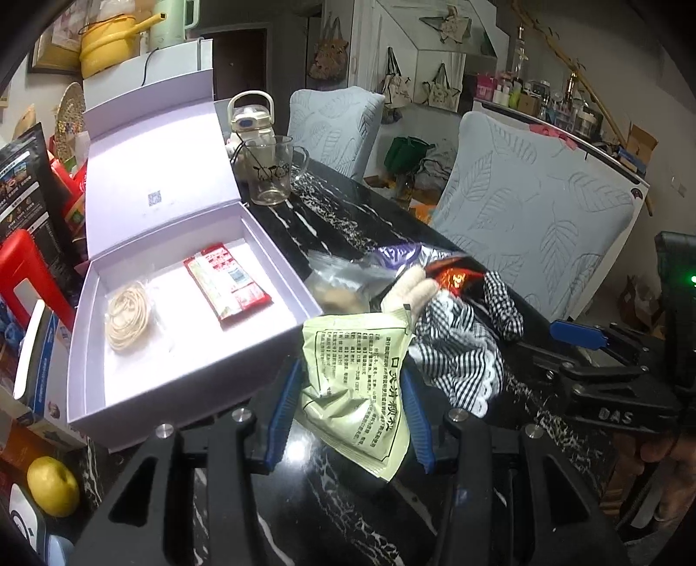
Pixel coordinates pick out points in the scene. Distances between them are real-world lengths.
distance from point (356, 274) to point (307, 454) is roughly 15.7 cm
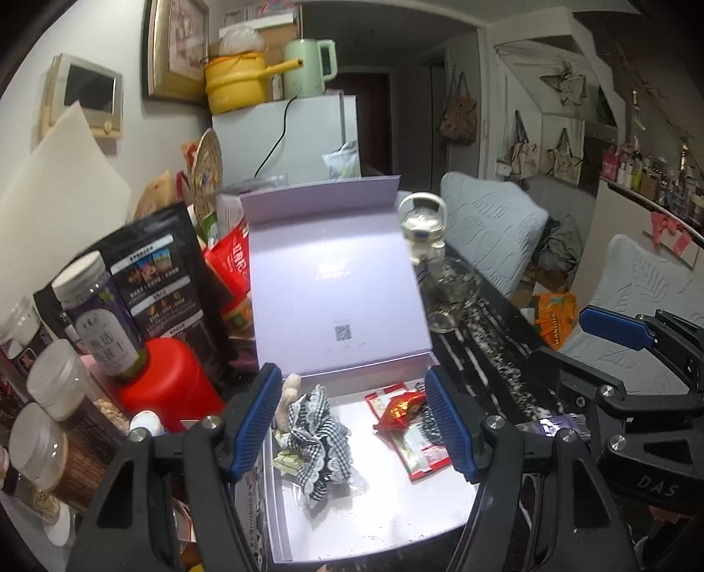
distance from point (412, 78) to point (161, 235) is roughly 362.9 cm
